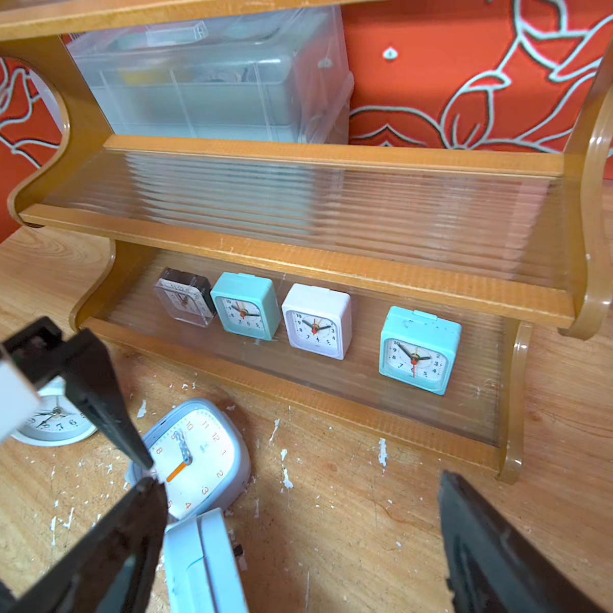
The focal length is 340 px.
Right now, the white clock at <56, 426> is 0.360 meters from the gripper tips.
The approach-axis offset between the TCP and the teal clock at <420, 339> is 0.176 meters.
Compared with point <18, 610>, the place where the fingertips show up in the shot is higher.
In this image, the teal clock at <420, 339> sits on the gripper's right.
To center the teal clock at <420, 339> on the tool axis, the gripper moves 0.097 meters to the right and 0.065 meters down.
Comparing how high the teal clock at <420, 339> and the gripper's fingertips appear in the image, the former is higher.
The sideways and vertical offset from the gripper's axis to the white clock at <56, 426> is 0.248 meters to the left and 0.175 meters down.
